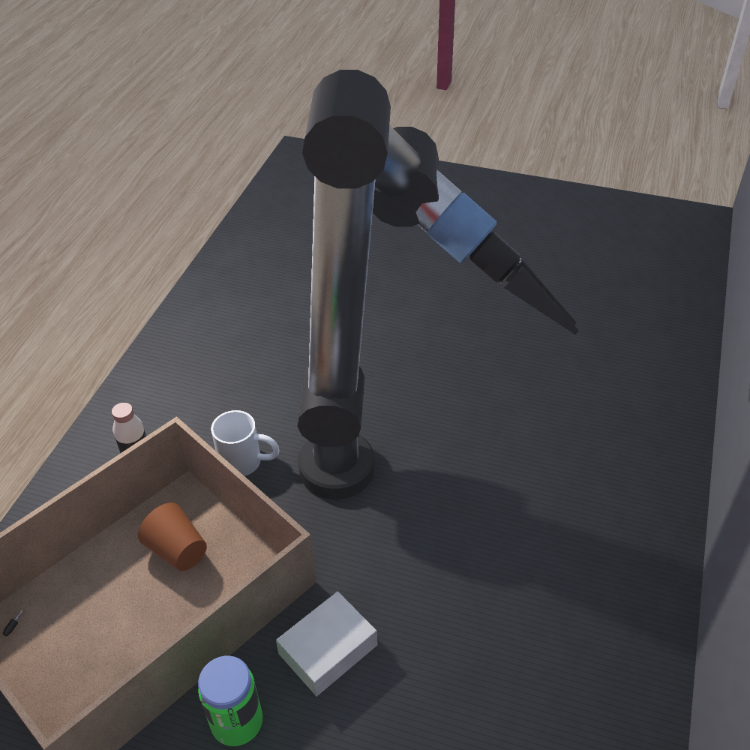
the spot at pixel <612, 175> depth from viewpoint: 308.0 cm.
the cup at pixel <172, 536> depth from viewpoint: 125.7 cm.
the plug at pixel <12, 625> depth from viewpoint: 122.9 cm.
